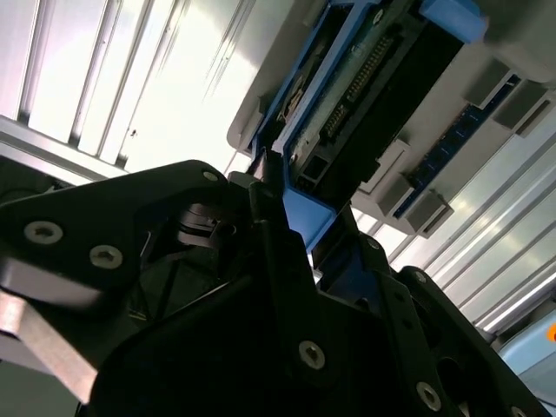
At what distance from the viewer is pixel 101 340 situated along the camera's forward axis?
0.201ft

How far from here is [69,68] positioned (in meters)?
0.256

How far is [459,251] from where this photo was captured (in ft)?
1.185

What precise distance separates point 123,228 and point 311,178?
0.225 feet

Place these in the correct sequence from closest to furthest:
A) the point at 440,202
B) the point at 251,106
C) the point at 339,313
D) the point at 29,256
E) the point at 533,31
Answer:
1. the point at 29,256
2. the point at 339,313
3. the point at 533,31
4. the point at 251,106
5. the point at 440,202

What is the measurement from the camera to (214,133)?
0.287 meters

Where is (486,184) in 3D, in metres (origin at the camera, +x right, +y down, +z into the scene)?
(0.197, -0.021, 0.319)

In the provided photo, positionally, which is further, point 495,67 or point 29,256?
point 495,67

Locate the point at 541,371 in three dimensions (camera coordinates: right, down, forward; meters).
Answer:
(0.328, 0.203, 0.422)

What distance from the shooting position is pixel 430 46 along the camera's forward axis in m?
0.097

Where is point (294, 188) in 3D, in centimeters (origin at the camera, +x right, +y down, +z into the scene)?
(0.6, -0.7, 12.3)

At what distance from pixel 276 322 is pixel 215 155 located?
24.6cm

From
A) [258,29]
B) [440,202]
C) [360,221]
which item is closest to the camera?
[258,29]

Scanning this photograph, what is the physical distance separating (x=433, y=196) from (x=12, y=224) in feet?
1.015

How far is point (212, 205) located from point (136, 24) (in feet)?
0.677

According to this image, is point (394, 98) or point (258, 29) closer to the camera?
point (394, 98)

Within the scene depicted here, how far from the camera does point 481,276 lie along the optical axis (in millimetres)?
379

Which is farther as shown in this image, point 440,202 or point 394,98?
point 440,202

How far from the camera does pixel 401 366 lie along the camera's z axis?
7.1 cm

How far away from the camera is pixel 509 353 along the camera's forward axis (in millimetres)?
401

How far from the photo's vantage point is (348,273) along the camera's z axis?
0.382 feet

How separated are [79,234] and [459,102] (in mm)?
286

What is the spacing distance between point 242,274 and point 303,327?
25 millimetres
